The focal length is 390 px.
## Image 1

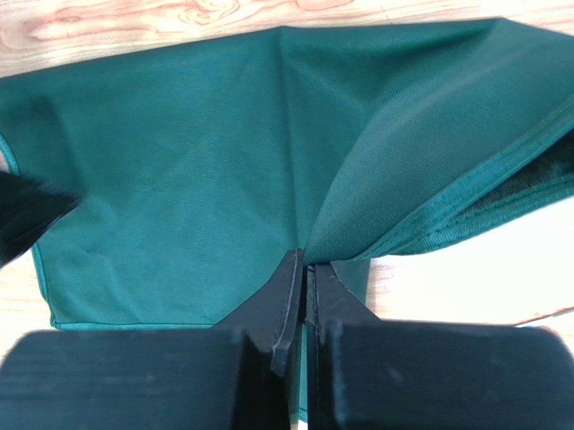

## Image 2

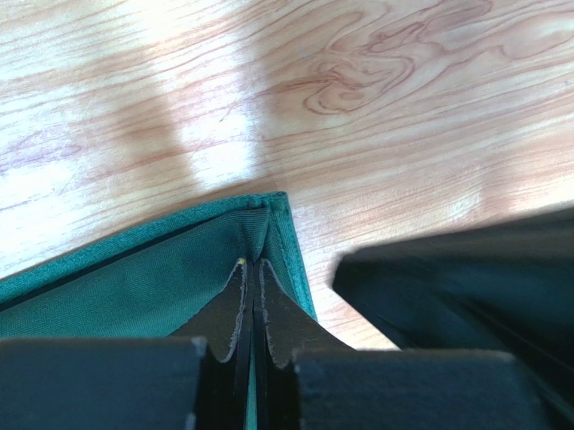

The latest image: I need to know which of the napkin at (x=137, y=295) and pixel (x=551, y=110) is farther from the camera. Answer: Pixel (x=551, y=110)
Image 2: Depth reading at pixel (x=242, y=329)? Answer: 81 millimetres
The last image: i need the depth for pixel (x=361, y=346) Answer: 201 millimetres
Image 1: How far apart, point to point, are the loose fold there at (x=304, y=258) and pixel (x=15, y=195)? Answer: 233 millimetres
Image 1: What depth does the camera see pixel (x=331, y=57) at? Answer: 262 millimetres
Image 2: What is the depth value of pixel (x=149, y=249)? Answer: 141 millimetres
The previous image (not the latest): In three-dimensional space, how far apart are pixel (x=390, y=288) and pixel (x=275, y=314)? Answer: 235 millimetres
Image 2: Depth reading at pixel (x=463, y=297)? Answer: 94 millimetres
